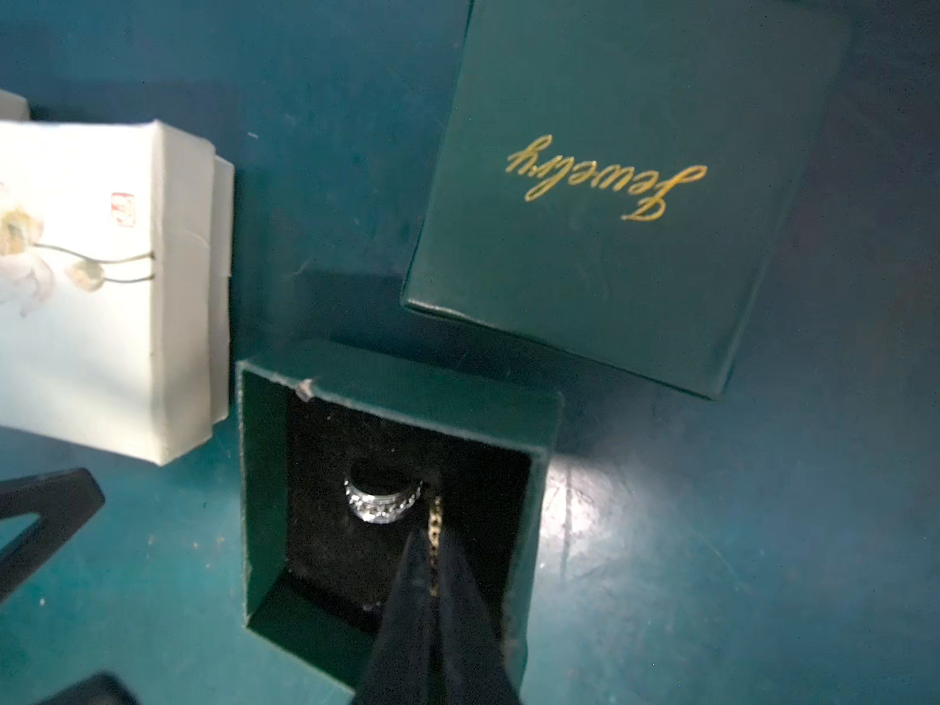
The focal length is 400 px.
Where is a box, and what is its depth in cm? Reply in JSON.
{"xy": [634, 123], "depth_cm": 9.3}
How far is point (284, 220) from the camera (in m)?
0.14
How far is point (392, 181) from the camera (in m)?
0.13
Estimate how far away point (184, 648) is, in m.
0.17
